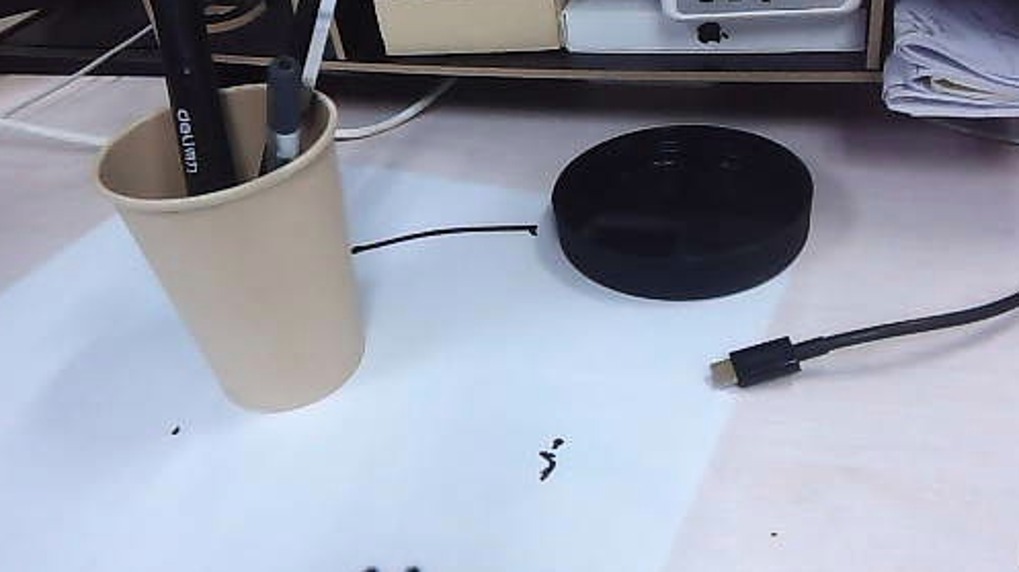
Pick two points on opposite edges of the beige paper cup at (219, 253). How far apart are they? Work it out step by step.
Actual size ~ 6.1 cm
Opposite edges: (149, 262), (346, 237)
Size in pixels = sqrt((346 - 149)**2 + (262 - 237)**2) = 199 px
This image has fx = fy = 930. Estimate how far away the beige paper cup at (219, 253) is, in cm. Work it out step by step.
Distance = focal length * actual size / size in pixels = 930 * 6.1 / 199 = 28.5 cm
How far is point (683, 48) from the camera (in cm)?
40.9
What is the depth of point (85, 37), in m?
0.653
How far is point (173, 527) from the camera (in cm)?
28.3
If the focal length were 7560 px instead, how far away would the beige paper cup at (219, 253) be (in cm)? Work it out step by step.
Distance = focal length * actual size / size in pixels = 7560 * 6.1 / 199 = 231.7 cm
